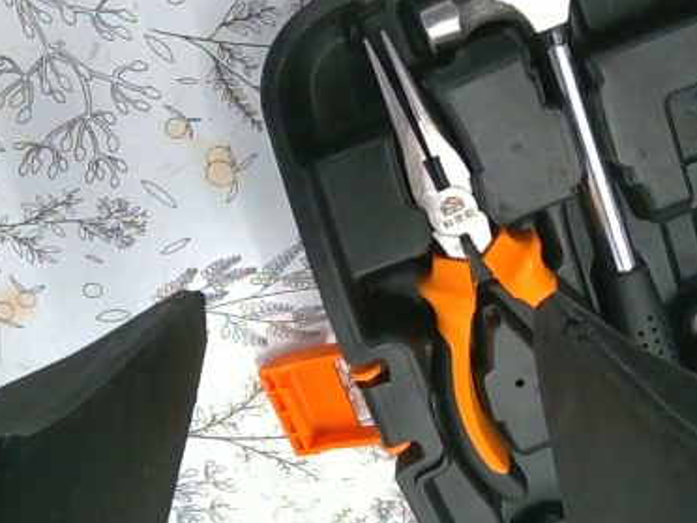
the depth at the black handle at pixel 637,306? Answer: about 233 mm
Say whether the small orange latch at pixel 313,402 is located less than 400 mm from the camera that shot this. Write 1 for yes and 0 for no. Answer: 1
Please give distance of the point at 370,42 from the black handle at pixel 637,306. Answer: about 120 mm
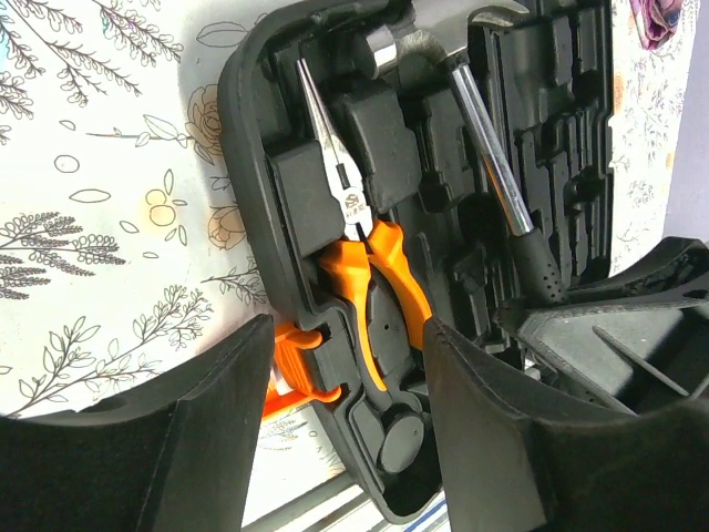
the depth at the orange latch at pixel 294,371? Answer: about 180 mm
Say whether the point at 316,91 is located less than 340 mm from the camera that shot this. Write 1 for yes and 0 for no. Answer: 1
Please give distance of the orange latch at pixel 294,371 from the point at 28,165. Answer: about 115 mm
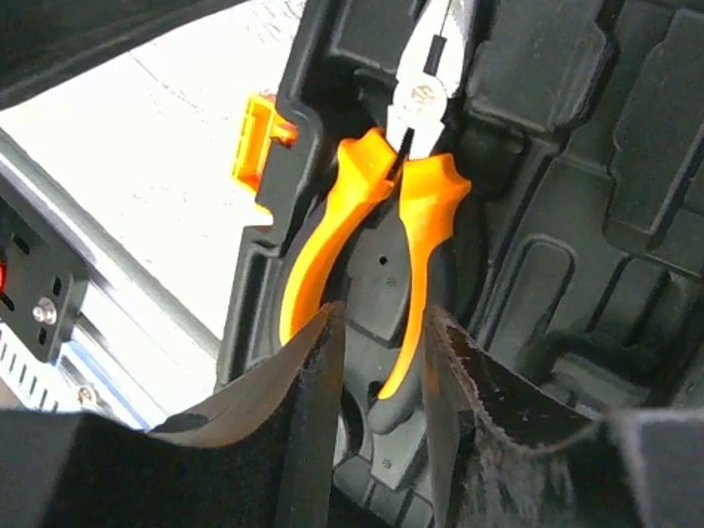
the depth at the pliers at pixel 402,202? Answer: about 168 mm
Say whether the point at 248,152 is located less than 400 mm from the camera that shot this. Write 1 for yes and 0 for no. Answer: 1
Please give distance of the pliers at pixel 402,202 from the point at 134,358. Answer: about 192 mm
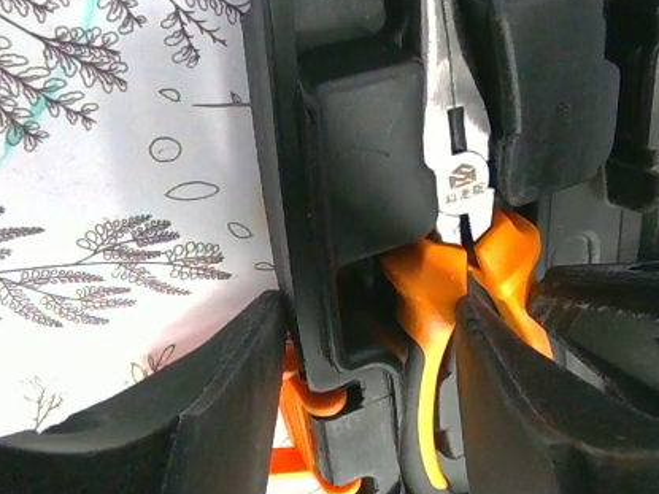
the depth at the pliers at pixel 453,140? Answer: about 132 mm
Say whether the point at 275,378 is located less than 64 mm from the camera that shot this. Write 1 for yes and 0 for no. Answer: 0
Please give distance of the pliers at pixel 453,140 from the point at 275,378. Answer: about 64 mm
